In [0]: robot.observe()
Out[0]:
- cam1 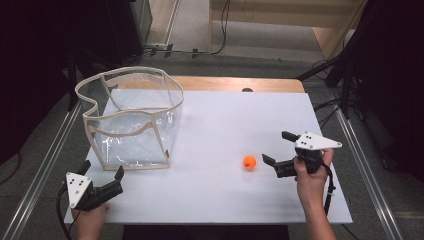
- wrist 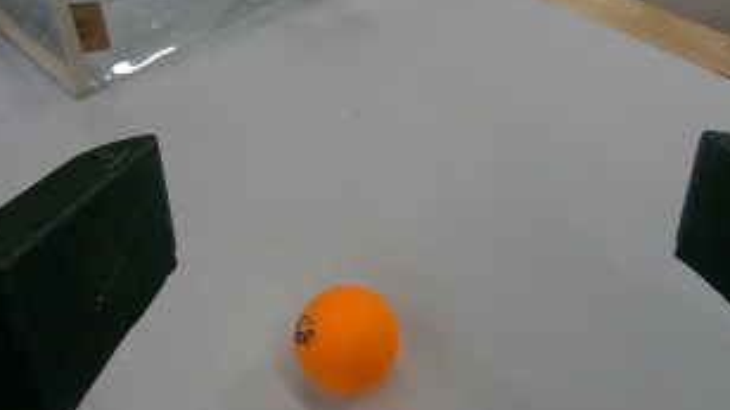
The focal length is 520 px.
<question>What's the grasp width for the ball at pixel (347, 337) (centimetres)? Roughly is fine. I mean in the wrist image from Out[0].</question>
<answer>4 centimeters</answer>
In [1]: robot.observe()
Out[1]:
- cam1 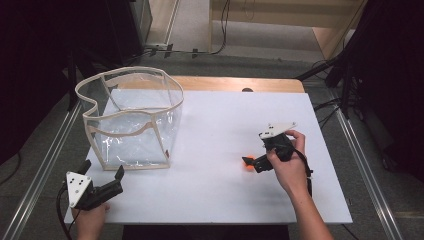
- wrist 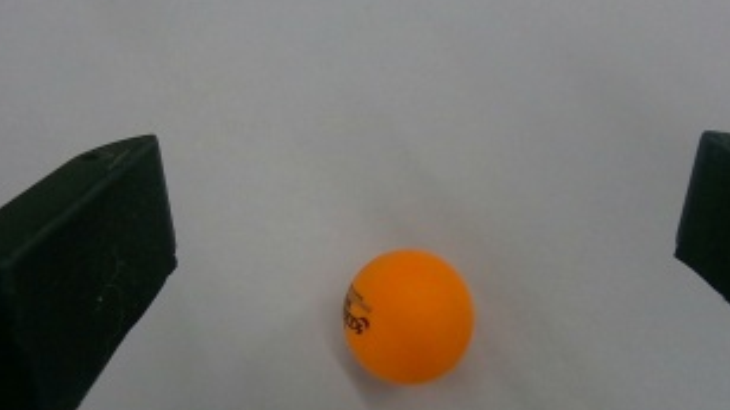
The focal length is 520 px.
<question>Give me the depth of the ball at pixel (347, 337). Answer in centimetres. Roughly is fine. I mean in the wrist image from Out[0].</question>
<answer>19 centimeters</answer>
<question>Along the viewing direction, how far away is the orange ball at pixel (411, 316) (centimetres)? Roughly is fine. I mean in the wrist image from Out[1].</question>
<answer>14 centimeters</answer>
